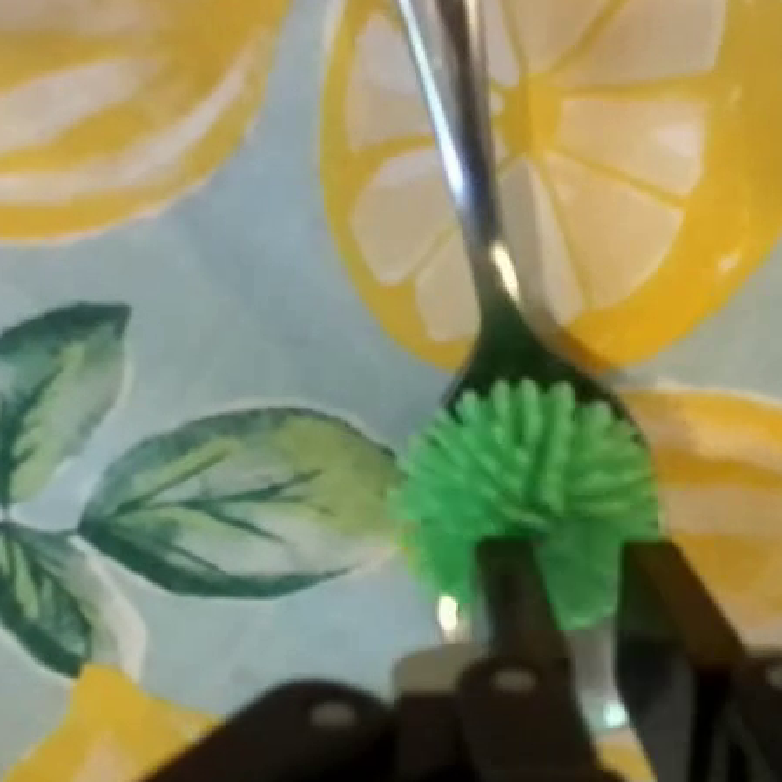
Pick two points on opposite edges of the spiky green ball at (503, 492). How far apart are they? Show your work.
Actual size ≈ 4.0 cm
Edge pixels: (401, 469), (659, 528)
Apparent size = √((659 - 401)² + (528 - 469)²) = 265 px
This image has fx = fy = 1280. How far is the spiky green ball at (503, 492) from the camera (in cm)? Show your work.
Distance = focal length · actual size / apparent size = 1280 · 4.0 / 265 = 19.3 cm
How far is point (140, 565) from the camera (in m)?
0.22
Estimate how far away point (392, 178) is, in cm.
19.3
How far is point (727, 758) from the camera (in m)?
0.13
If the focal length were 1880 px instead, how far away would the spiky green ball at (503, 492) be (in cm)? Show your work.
Distance = focal length · actual size / apparent size = 1880 · 4.0 / 265 = 28.4 cm
